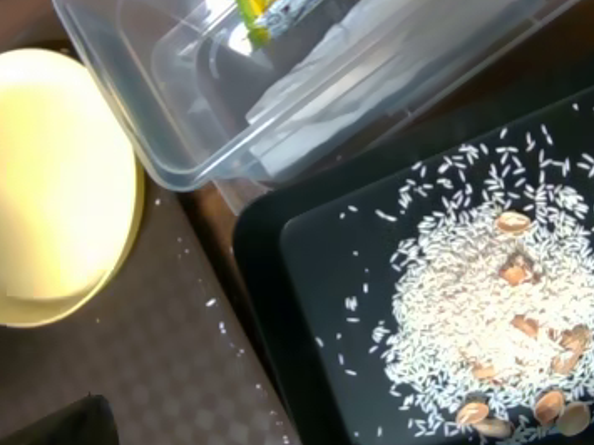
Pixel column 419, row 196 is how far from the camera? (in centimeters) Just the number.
30.2

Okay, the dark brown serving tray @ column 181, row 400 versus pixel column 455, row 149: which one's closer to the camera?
pixel column 455, row 149

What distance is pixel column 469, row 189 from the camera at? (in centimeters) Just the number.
29.1

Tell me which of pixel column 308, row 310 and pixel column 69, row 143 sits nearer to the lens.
pixel column 308, row 310

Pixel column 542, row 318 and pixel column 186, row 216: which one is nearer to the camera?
pixel column 542, row 318

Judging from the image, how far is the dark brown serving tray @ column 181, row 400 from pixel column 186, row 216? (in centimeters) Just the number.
11.8

